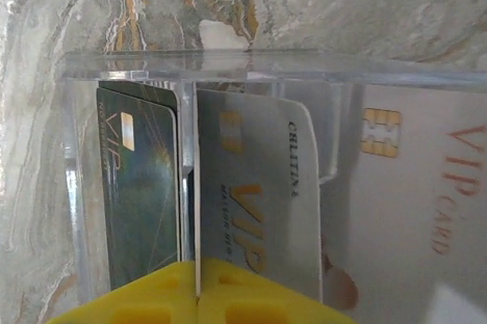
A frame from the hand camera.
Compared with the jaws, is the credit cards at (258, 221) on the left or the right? right
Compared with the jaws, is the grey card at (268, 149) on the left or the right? right
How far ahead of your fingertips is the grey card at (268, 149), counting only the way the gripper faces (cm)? 1.7
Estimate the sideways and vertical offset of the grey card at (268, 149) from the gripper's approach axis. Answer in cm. 1.9 right, 2.3 up
